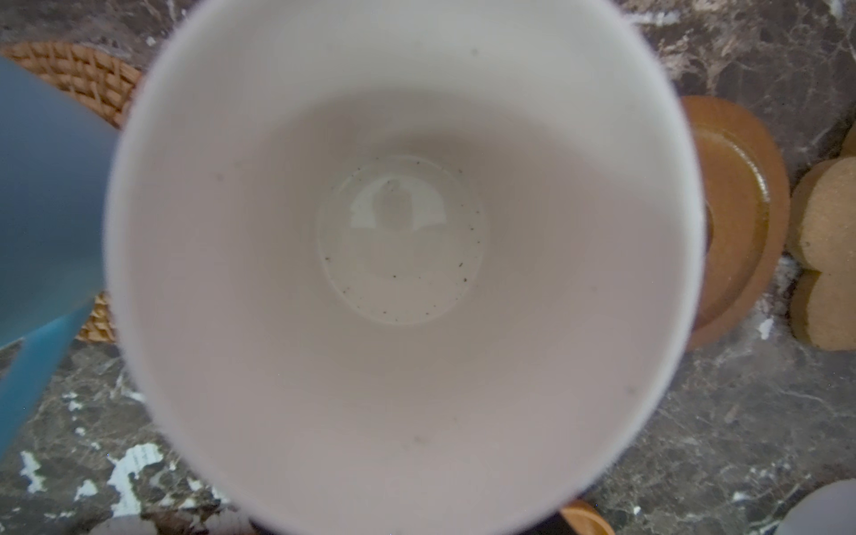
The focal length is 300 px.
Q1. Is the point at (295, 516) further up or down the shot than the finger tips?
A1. down

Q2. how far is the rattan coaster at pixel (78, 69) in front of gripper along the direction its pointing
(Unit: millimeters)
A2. 68

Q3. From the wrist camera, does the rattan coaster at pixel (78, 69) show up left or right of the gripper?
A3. left

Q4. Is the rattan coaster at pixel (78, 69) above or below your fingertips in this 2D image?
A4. above

